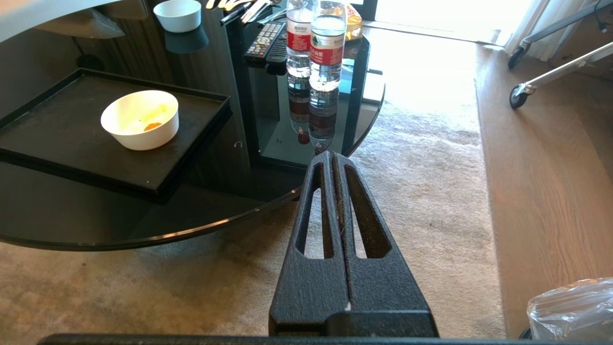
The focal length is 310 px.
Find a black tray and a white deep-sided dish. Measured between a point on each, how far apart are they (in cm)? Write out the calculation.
Black tray: at (56, 142), depth ≈ 51.0 cm
White deep-sided dish: at (132, 108), depth ≈ 52.7 cm
Gap in the image plane ≈ 13.4 cm
Depth gap = 52.7 - 51.0 = 1.7 cm
Distance = √(gap in the image plane² + depth gap²) = √(13.4² + 1.7²) = 13.5 cm
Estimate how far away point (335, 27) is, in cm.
53.8
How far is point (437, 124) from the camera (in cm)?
122.5
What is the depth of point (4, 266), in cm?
81.3
